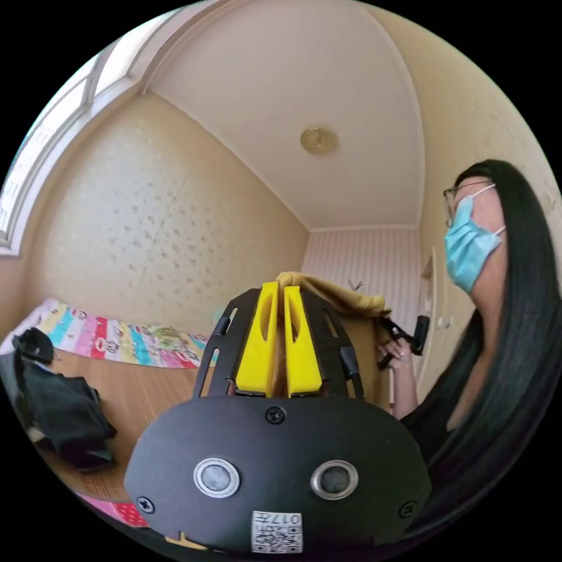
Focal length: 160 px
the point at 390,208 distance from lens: 2.08 meters
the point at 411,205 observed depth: 1.84 meters
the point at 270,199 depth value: 2.53 meters
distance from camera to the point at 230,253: 2.10 meters
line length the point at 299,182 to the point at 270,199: 0.57 meters
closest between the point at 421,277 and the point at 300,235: the point at 421,277
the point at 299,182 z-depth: 2.22 meters
